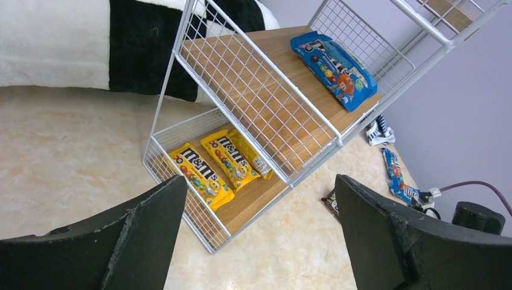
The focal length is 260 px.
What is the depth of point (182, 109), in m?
0.56
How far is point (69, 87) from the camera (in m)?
0.47
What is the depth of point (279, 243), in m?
0.49
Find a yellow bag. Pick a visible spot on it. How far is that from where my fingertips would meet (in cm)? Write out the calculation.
Where the fingertips would meet: pixel (259, 179), depth ≈ 14.9 cm
Yellow bag: pixel (217, 194), depth ≈ 44.9 cm
Ahead = object depth − fingertip depth = 44.9 − 14.9 = 30.0 cm
Right of the fingertips ≈ -7.3 cm
Down from the fingertips ≈ 6.6 cm
Total distance = √(ahead² + right² + down²) = √(30.0² + (-7.3)² + 6.6²) = 31.6 cm
